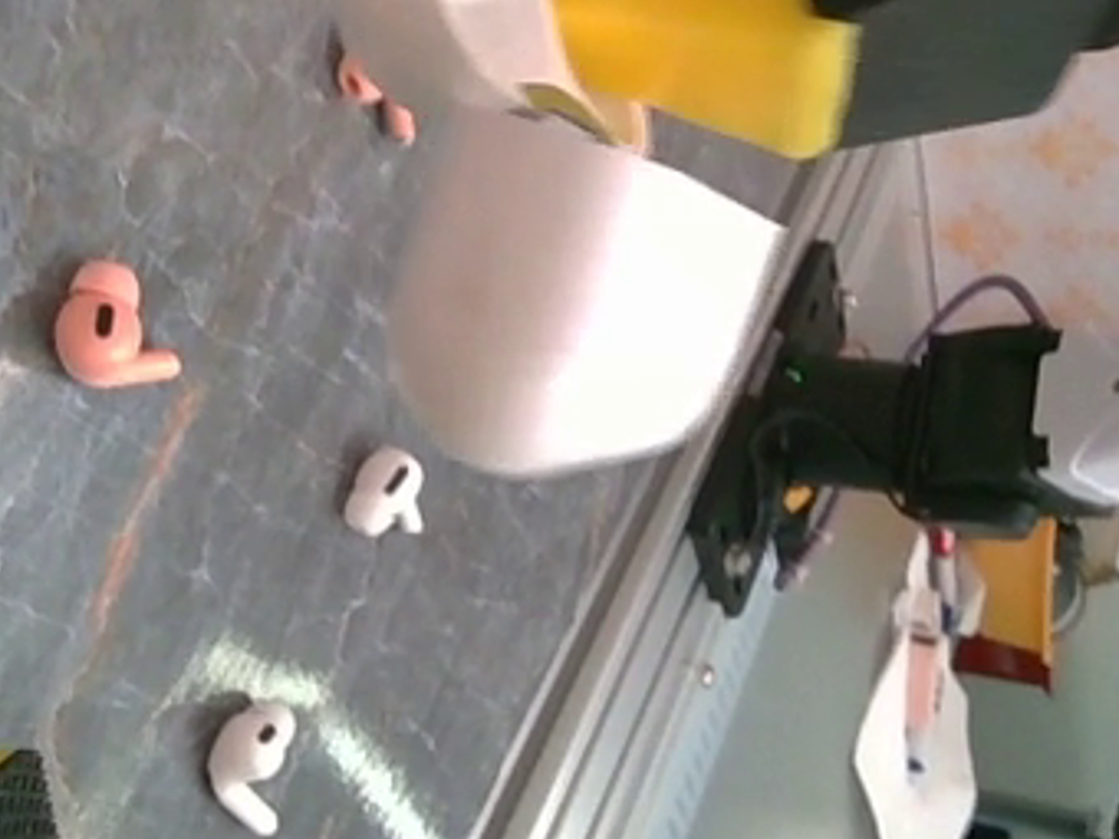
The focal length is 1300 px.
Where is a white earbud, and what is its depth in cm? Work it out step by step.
Position in the image: (255, 741)
Opposite edges: (238, 817), (259, 703)
Span in pixels = sqrt((259 - 238)**2 + (817 - 703)**2) = 116 px
Actual span ~ 2.7 cm
Distance from the camera = focal length * actual span / span in pixels = 1300 * 2.7 / 116 = 30.3 cm
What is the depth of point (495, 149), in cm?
10.4
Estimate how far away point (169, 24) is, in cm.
26.1
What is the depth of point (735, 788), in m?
0.620
